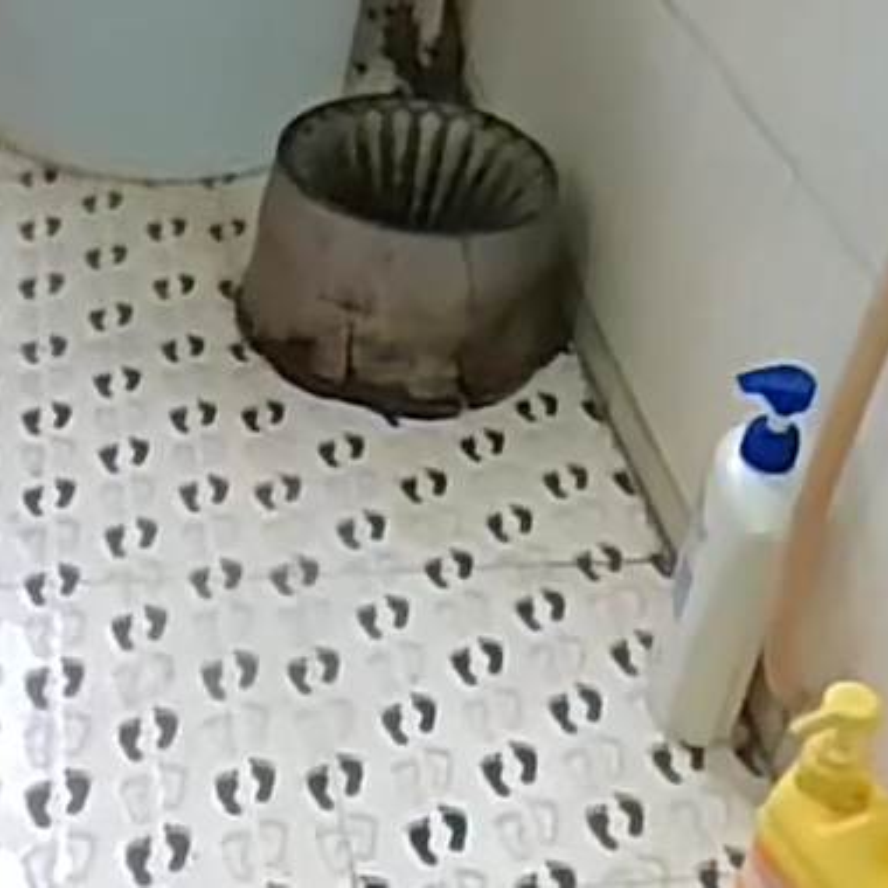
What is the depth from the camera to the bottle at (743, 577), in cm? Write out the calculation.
Edges: (786, 361), (685, 744)
Actual size across the line of sight ≈ 26.0 cm
Size in pixels = √((786 - 685)² + (744 - 361)²) = 396 px
Focal length ≈ 1670 px
Depth = focal length × actual size / size in pixels = 1670 × 26.0 / 396 = 109.6 cm
